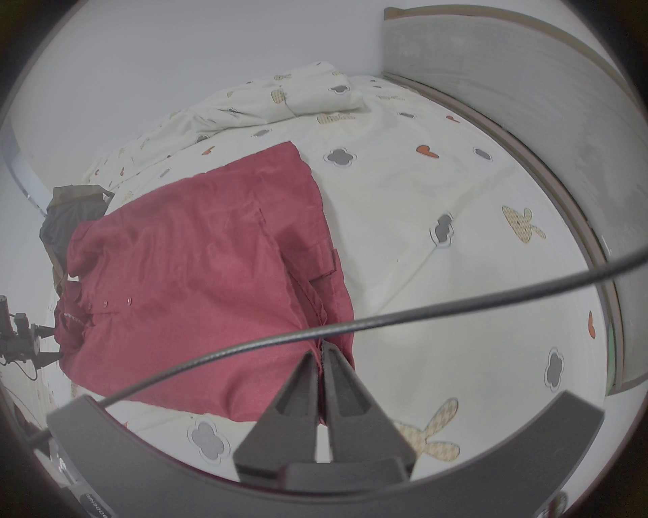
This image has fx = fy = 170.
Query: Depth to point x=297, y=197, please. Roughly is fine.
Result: 18 cm
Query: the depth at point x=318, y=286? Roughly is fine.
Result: 13 cm
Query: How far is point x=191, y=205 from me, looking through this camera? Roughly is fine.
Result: 20 cm
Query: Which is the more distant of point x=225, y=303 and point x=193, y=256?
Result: Point x=193, y=256
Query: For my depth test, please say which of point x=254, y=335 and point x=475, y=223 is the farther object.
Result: Point x=475, y=223
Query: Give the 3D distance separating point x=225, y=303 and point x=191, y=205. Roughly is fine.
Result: 17 cm
